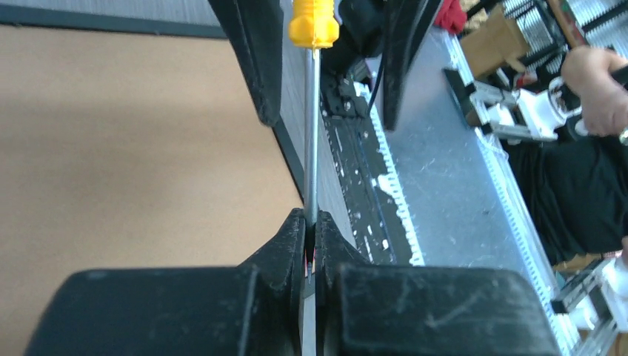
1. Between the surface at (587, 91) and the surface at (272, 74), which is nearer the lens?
the surface at (272, 74)
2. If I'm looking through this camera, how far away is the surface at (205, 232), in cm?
~30.5cm
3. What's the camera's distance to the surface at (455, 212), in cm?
~59.7cm
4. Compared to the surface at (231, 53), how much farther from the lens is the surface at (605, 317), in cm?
~37.7cm
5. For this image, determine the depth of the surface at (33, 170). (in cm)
~25.0cm
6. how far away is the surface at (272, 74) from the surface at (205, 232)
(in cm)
~20.1cm
